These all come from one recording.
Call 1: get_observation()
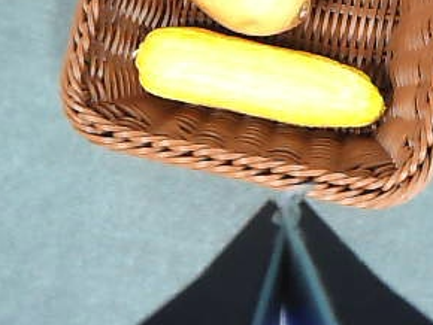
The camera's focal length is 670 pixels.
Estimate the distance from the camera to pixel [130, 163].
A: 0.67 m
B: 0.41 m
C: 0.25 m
B
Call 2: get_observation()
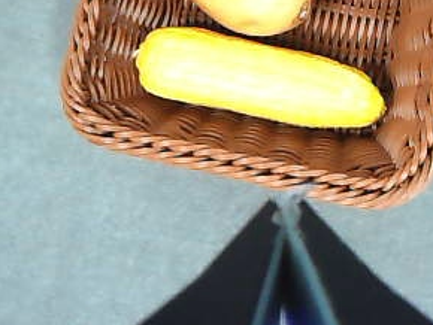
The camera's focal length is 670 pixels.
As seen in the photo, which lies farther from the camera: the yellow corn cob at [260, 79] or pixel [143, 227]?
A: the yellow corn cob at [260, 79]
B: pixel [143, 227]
B
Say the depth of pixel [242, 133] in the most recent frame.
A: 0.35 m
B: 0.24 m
A
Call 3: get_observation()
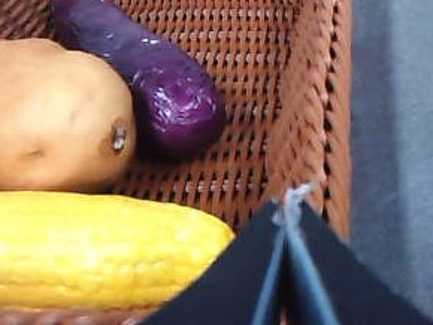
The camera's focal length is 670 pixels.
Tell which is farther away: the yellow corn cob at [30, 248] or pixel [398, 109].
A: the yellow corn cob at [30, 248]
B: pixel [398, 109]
B
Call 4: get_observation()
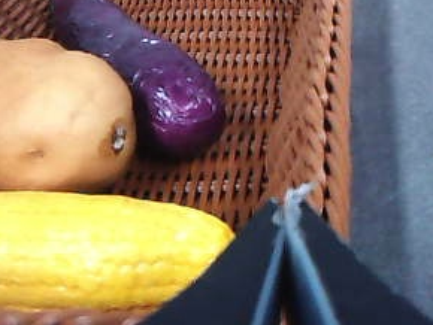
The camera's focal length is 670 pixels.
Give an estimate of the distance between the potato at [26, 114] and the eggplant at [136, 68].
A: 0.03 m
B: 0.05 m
B
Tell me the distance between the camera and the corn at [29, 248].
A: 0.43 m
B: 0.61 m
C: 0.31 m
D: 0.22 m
D
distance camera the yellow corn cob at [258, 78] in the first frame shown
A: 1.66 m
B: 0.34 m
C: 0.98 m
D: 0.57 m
B
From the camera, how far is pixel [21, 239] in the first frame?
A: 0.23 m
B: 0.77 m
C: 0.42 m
C
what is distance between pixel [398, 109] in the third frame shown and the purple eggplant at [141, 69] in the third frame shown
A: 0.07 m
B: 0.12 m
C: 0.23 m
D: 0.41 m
B
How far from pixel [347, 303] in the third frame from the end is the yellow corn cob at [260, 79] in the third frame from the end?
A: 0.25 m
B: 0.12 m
A
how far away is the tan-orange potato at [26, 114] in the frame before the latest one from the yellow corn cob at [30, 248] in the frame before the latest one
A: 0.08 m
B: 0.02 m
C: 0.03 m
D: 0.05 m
D
